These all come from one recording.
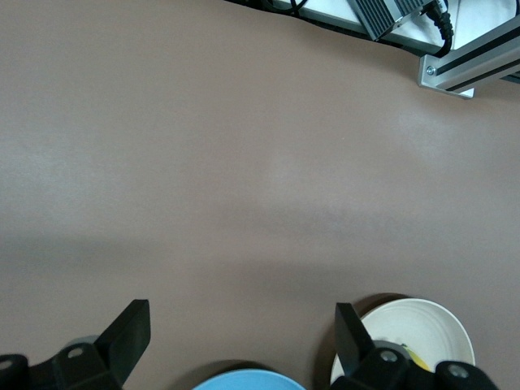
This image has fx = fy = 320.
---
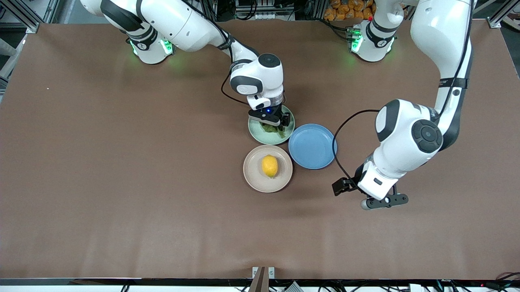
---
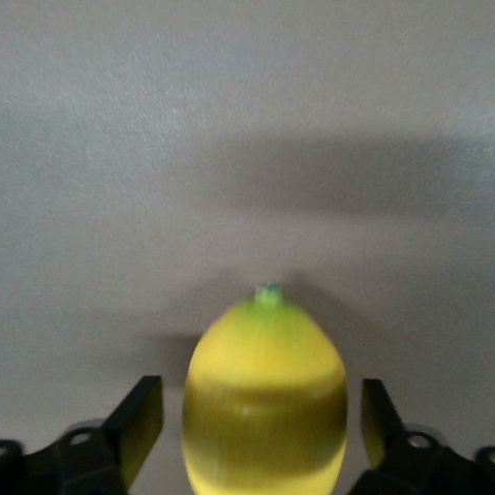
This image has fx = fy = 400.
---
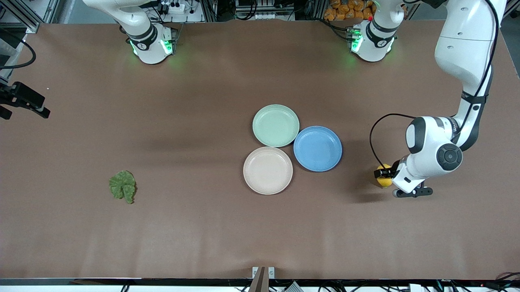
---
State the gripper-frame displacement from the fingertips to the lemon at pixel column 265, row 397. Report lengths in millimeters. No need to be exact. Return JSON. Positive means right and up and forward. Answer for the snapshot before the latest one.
{"right_mm": 3, "up_mm": 19, "forward_mm": -35}
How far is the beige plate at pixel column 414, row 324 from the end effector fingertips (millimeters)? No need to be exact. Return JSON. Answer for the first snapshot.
{"result_mm": 327}
